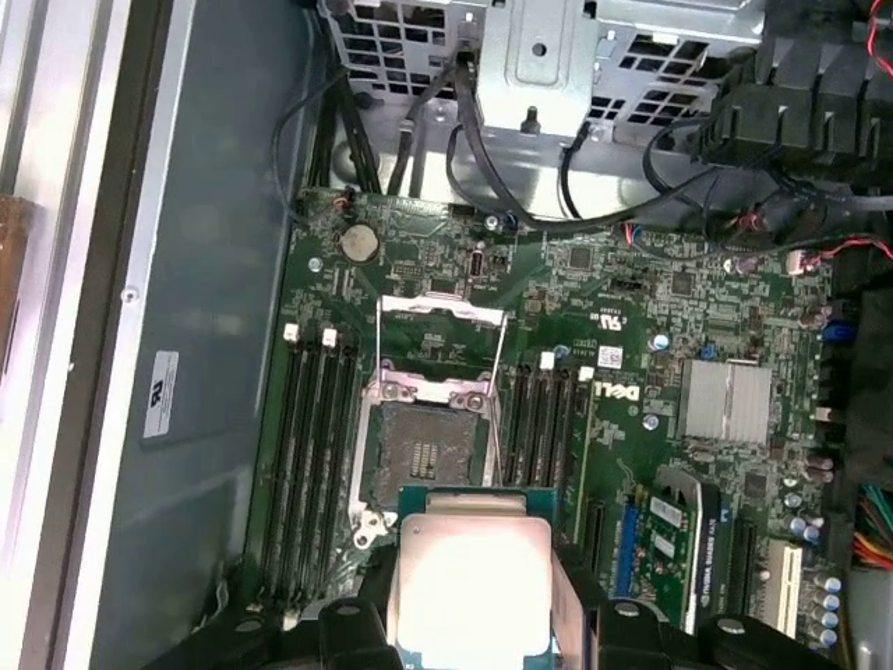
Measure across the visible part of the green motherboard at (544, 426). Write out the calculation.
Actual span: about 29.7 cm
Opposite edges: (267, 393), (805, 457)
Span in the image = sqrt((805 - 267)^2 + (457 - 393)^2) = 542 px
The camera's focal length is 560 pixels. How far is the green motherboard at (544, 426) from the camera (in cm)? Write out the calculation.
Depth = focal length * actual span / span in the image = 560 * 29.7 / 542 = 30.7 cm
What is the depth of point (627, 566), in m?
0.290
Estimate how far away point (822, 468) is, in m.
0.297
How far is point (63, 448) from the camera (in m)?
0.153
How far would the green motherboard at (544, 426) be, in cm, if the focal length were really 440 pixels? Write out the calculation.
Depth = focal length * actual span / span in the image = 440 * 29.7 / 542 = 24.1 cm
